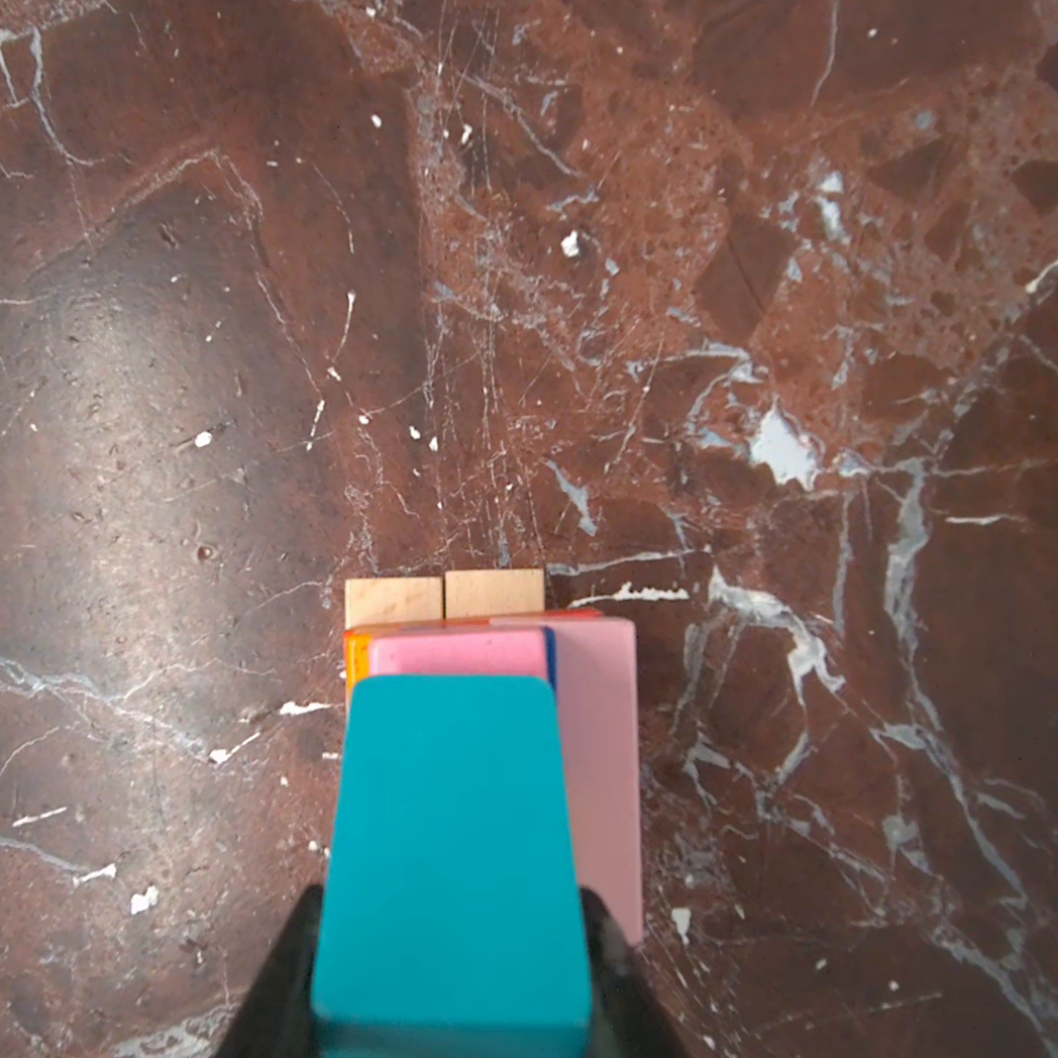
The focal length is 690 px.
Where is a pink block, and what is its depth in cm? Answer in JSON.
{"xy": [514, 640], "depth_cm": 12.9}
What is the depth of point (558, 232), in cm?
19.1
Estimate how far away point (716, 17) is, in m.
0.19
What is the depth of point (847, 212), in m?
0.19
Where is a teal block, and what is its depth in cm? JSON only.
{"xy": [454, 981], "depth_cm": 7.4}
